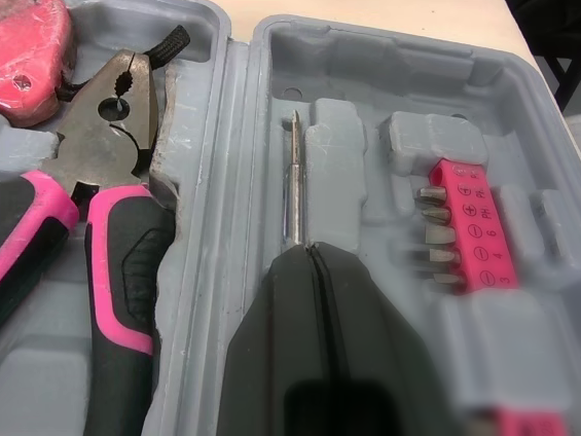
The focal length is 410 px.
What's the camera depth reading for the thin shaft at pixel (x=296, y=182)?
Roughly 117mm.
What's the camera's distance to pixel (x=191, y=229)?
About 103mm.
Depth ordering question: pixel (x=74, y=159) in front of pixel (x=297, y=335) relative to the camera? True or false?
False.
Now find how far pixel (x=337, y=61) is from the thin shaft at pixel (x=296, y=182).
I'd say 63mm.
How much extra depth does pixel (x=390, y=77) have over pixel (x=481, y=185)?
Pixel (x=390, y=77) is farther by 27mm.
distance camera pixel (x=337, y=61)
153mm from the camera.
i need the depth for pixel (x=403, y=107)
It's about 160mm away.
